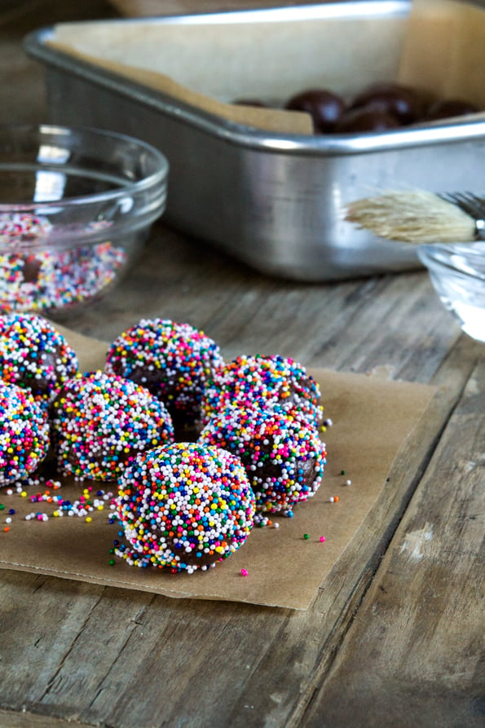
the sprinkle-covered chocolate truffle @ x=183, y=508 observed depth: 0.332 meters
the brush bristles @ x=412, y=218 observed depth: 0.398 meters
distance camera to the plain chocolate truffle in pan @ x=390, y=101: 0.535 meters
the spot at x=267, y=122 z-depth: 0.447 meters
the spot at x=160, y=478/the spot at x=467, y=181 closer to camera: the spot at x=160, y=478
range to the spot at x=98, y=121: 0.505 meters
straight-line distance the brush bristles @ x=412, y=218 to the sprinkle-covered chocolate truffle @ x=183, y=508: 0.118 meters
